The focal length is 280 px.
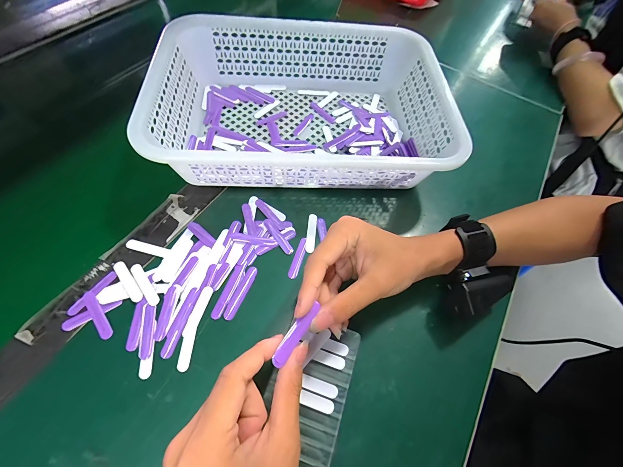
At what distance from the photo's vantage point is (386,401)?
0.257 m

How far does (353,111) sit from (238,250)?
0.941 ft

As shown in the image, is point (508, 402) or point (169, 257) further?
point (508, 402)

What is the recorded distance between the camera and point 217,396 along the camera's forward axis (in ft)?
0.531

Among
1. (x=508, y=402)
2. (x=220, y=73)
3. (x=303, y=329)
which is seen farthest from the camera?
(x=220, y=73)

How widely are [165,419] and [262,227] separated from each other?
19.9cm

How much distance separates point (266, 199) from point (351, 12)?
60.0 centimetres

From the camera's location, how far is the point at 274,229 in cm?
33.0

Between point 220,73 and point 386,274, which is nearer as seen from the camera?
point 386,274

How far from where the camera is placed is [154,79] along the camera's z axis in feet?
1.056

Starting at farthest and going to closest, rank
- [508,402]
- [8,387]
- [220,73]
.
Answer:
[220,73]
[508,402]
[8,387]

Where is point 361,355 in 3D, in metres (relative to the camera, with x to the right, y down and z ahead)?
(0.049, 0.118, 0.272)

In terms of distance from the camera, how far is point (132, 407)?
239 millimetres

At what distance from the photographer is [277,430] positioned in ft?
0.571

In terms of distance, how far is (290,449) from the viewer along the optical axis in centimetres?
17.2

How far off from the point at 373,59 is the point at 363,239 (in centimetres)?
34.8

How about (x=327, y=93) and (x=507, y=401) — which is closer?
(x=507, y=401)

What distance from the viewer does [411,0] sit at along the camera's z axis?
2.070 feet

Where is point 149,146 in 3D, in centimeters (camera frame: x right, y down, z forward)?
(-15.6, -8.3, 27.2)

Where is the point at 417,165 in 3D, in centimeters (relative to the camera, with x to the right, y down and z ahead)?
(11.0, -7.0, 29.2)

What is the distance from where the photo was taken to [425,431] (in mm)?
249

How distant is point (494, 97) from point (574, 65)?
14.6 cm

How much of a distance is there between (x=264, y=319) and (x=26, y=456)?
0.672ft
